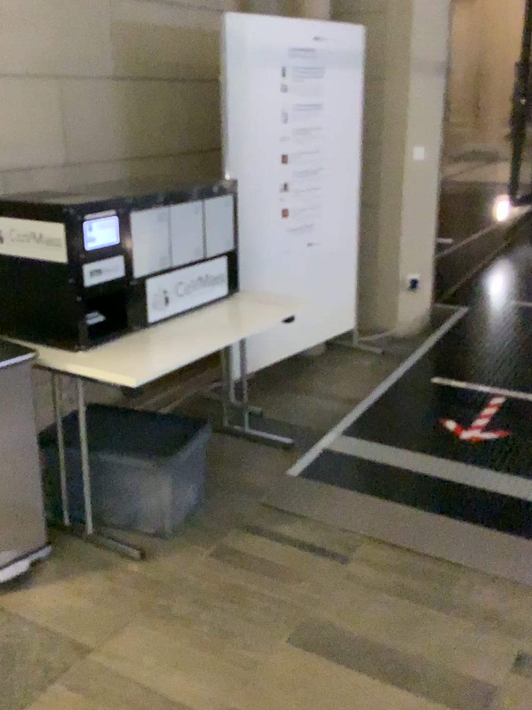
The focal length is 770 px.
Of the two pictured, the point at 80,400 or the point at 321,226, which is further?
the point at 321,226

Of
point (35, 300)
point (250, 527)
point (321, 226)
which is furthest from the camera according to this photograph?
point (321, 226)

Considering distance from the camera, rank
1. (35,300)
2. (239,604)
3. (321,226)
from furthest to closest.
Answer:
(321,226) → (35,300) → (239,604)

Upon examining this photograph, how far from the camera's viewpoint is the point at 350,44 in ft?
14.1

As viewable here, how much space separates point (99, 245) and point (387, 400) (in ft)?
6.11

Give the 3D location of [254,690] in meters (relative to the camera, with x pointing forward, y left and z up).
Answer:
(2.14, 0.03, -0.91)

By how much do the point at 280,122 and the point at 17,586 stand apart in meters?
2.60

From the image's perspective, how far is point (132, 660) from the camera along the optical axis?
2.24m

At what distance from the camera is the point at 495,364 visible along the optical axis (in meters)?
4.34

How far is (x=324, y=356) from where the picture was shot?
4.79m

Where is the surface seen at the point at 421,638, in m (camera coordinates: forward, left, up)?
(2.34, -0.46, -0.84)

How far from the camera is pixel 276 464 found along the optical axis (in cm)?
345

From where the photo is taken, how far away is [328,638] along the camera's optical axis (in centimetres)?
234

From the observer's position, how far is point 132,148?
400cm

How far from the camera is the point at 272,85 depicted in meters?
3.87

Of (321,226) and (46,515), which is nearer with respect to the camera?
(46,515)

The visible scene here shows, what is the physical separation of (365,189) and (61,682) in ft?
11.5

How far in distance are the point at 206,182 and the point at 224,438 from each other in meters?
1.62

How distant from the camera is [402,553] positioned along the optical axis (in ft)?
9.12

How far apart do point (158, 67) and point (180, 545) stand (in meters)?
2.58

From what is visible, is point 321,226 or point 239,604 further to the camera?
point 321,226

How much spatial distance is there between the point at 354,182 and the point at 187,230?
1859 mm

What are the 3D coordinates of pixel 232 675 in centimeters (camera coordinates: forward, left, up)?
(219, 9, -89)
